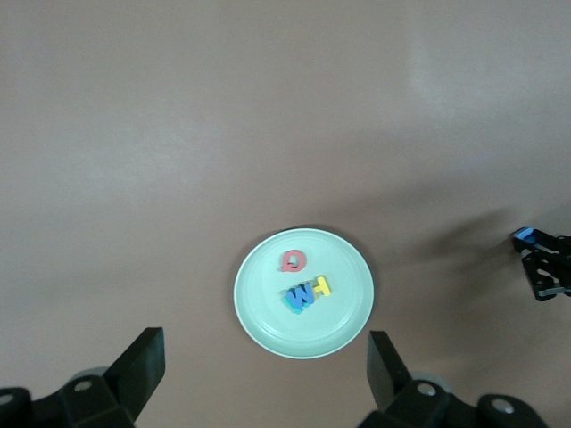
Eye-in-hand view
If I drew a straight line from the spot at pixel (199, 377) to the spot at pixel (213, 16), how long would it be, in centimetres?
52.5 centimeters
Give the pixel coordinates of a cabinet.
no cabinet visible
What's the depth to the mint plate, in centimetres?
52.8 centimeters
